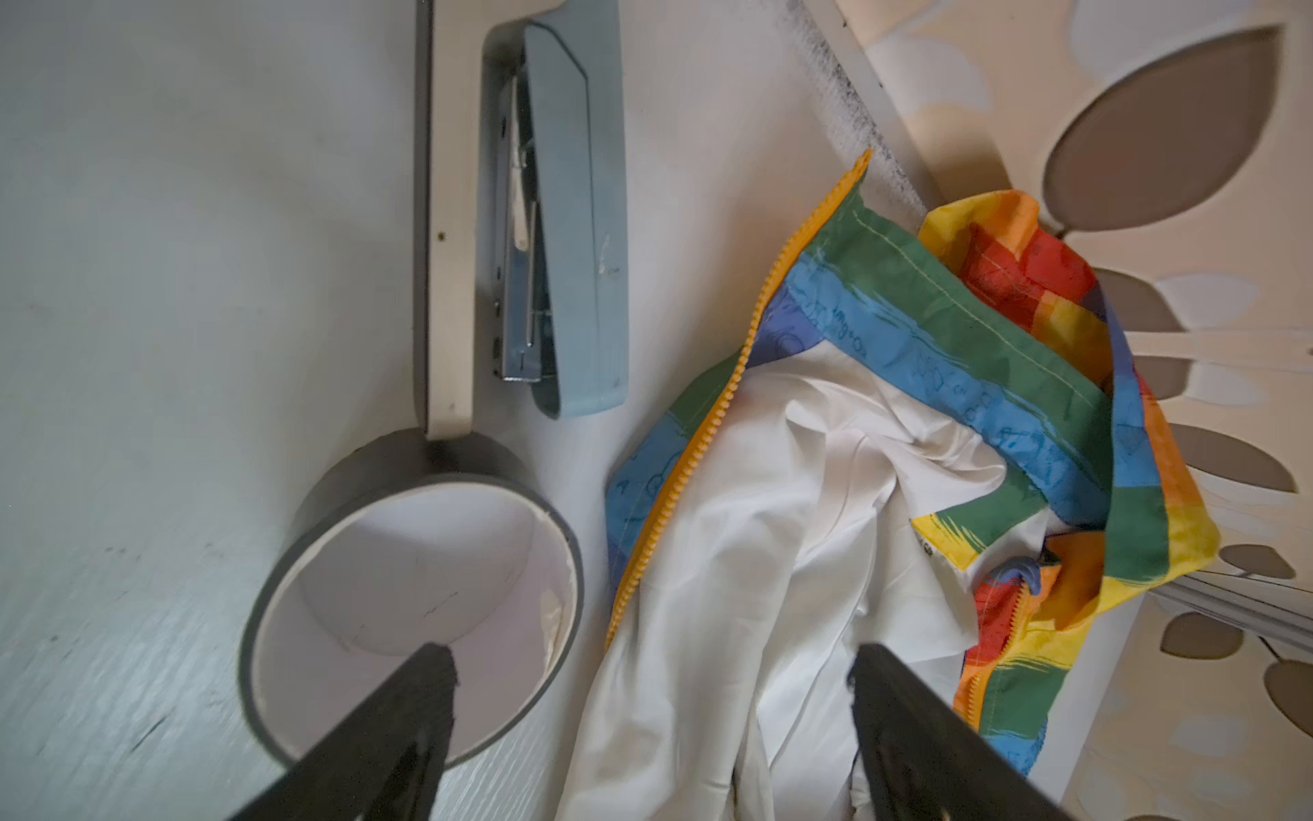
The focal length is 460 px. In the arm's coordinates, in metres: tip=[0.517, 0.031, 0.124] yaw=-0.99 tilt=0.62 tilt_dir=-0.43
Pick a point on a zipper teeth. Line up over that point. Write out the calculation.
Zipper teeth: pixel (695, 451)
Where the gripper would land: (558, 563)
Offset right in the image ≈ 0.060 m
Offset up in the image ≈ 0.023 m
Image right, in the arm's axes = (cos(yaw), sin(yaw)) = (cos(-0.99), sin(-0.99)) = (0.549, -0.836)
Image up, in the arm's axes = (-sin(yaw), cos(yaw)) = (0.836, 0.549)
Move = offset right * image right + offset up * image up = 0.060 * (0.549, -0.836) + 0.023 * (0.836, 0.549) = (0.052, -0.038) m
Target = tip + move = (0.517, 0.031) + (0.052, -0.038) = (0.569, -0.007) m
Length of the move = sqrt(0.052^2 + (-0.038)^2) = 0.064 m
Already lined up (within 0.02 m)? 0.064 >= 0.02, so no
